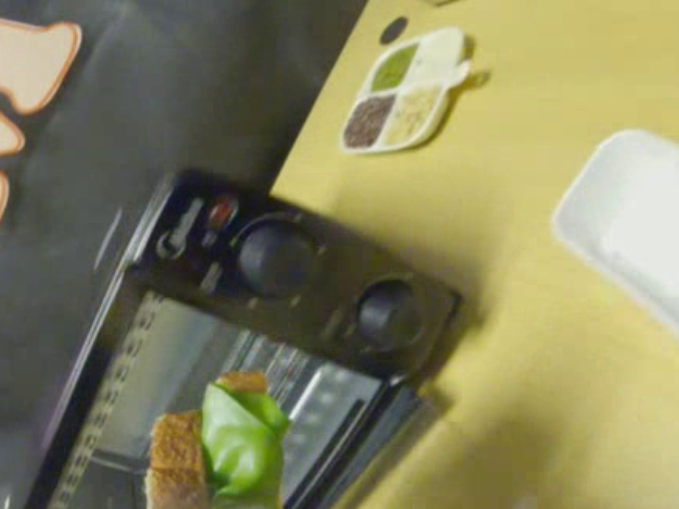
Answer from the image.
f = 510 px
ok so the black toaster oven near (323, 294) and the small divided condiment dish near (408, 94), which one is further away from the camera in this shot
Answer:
The small divided condiment dish is further.
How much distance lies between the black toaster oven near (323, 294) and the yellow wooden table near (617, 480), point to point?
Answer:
They're about 171 mm apart.
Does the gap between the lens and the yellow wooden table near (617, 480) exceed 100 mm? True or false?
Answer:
True
